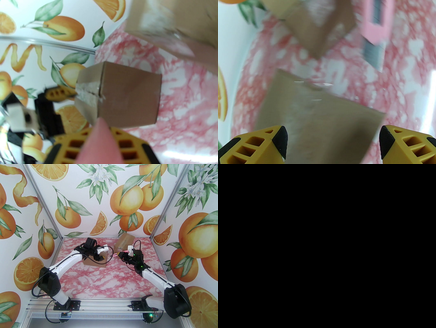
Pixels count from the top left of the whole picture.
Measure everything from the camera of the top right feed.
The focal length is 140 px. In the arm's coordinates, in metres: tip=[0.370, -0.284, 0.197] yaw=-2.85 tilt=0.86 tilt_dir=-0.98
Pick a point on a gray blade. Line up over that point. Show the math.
Gray blade: pixel (374, 54)
Going straight down, the gripper lands at: (356, 117)
Offset right in the image ≈ 0.038 m
Offset up in the image ≈ 0.058 m
Image right, in the arm's axes = (cos(yaw), sin(yaw)) = (cos(-2.85), sin(-2.85)) = (-0.958, -0.287)
Image up, in the arm's axes = (-sin(yaw), cos(yaw)) = (0.287, -0.958)
Move = offset right × image right + offset up × image up = 0.038 × (-0.958, -0.287) + 0.058 × (0.287, -0.958) = (-0.020, -0.066) m
Target = tip + move = (0.370, -0.284) + (-0.020, -0.066) = (0.350, -0.350) m
Length of the move = √((-0.020)² + (-0.066)²) = 0.069 m
Lined up before moving (within 0.02 m)? 0.069 ≥ 0.02, so no
